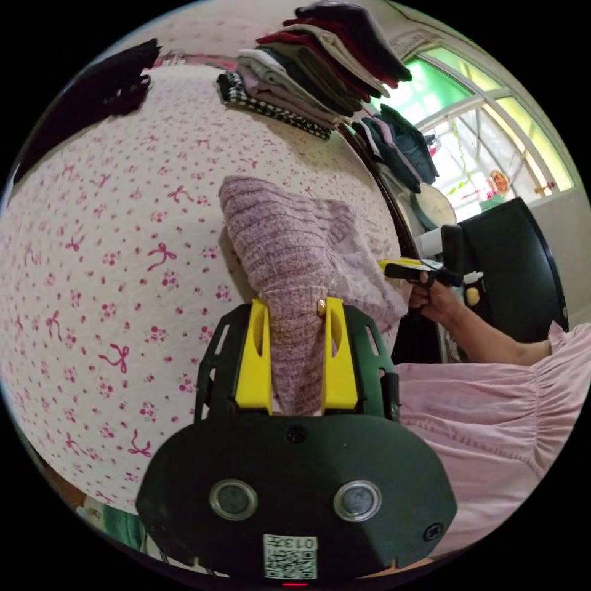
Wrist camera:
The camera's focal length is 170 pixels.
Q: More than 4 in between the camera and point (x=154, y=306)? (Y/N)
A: Y
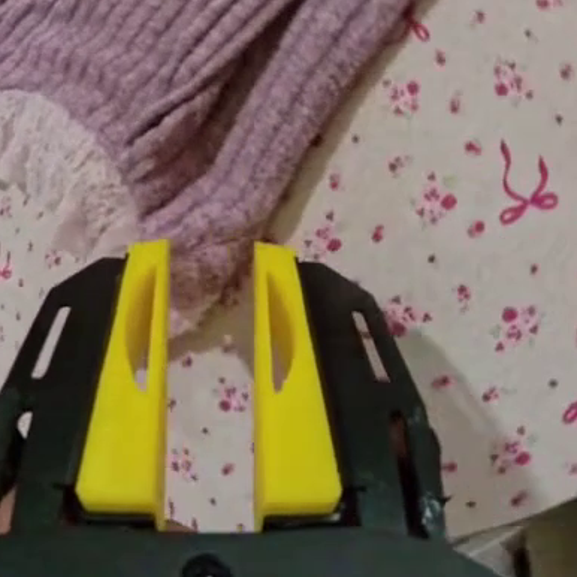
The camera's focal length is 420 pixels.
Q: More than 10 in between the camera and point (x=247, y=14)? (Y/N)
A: N
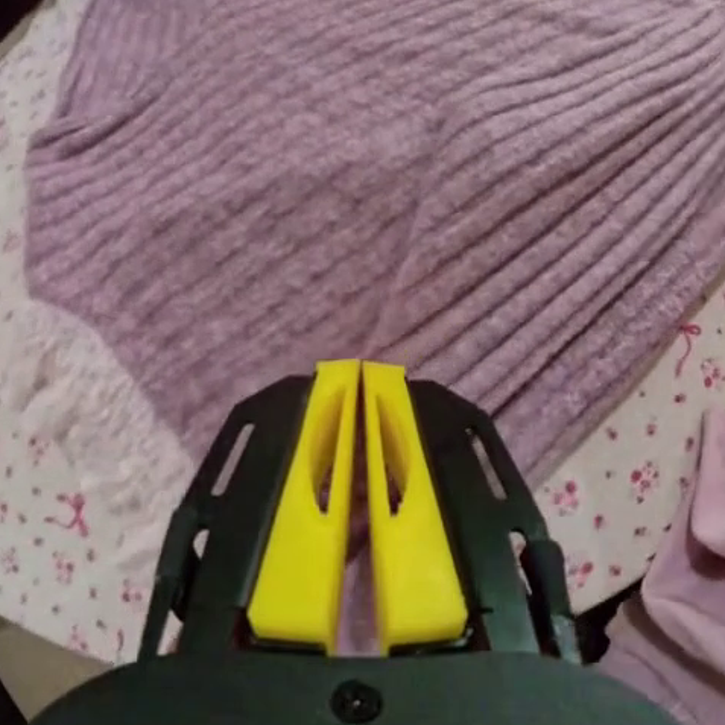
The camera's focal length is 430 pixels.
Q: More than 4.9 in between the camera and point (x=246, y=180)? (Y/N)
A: Y
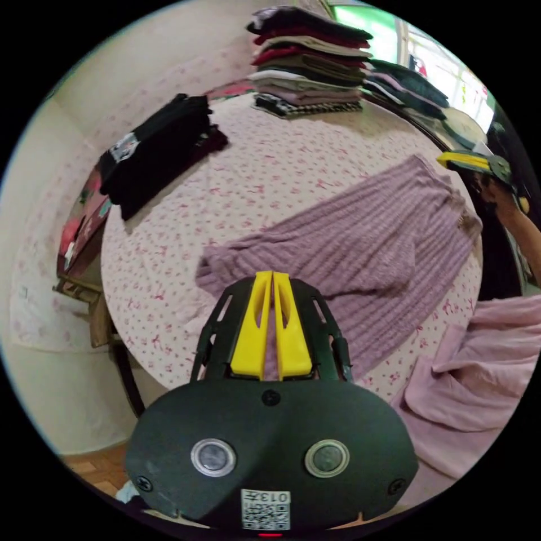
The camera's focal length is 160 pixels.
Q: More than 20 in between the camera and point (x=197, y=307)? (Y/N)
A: N
